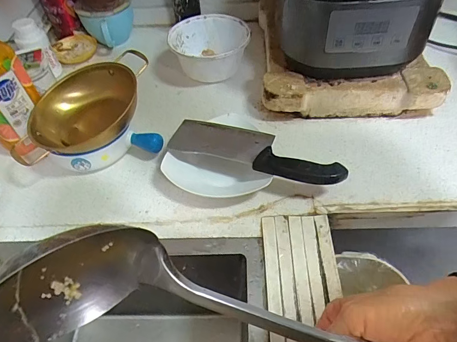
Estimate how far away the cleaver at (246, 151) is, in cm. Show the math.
Opposite edges: (174, 132), (348, 172)
Physical span ≈ 27.5 cm
Apparent span = √((348 - 174)² + (172 - 132)²) = 179 px
Focal length ≈ 350 px
Depth = focal length · physical span / apparent span = 350 · 27.5 / 179 = 53.8 cm
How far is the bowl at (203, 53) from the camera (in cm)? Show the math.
Opposite edges: (166, 39), (250, 39)
Physical span ≈ 17.6 cm
Apparent span = 250 - 166 = 84 px
Depth = focal length · physical span / apparent span = 350 · 17.6 / 84 = 73.3 cm
